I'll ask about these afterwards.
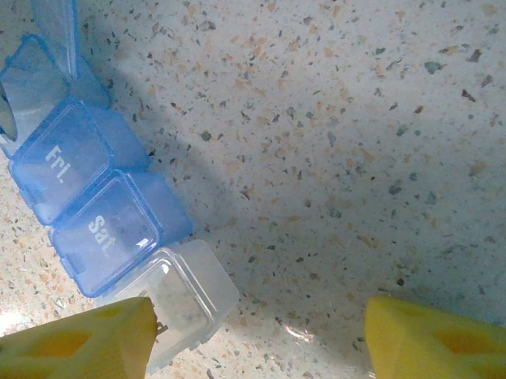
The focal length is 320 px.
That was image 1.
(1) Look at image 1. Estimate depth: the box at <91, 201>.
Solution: 0.102 meters
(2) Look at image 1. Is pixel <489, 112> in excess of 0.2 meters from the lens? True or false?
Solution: False
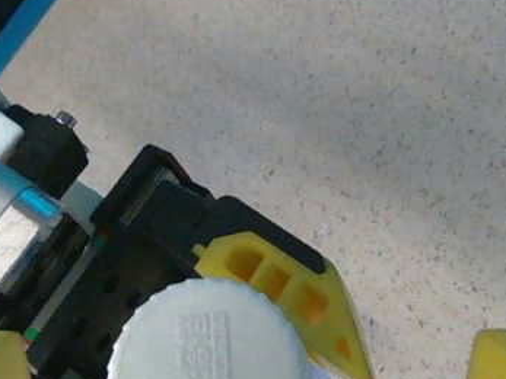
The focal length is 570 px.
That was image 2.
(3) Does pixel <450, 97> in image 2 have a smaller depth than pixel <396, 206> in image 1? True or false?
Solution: False
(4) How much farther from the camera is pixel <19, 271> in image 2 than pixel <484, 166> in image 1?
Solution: 0.044 meters
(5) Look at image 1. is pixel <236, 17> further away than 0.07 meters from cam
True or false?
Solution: True
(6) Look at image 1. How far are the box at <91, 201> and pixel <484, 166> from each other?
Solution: 0.115 meters
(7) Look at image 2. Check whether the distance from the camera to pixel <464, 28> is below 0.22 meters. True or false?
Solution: False
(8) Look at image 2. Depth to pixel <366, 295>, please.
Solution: 0.386 meters
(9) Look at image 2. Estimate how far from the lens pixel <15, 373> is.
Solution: 0.090 meters
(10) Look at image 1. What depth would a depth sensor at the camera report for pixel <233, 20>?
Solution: 0.104 meters
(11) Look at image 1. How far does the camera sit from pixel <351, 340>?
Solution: 0.097 meters
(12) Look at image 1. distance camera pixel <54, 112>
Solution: 0.105 meters
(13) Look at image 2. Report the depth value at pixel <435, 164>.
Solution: 0.392 meters
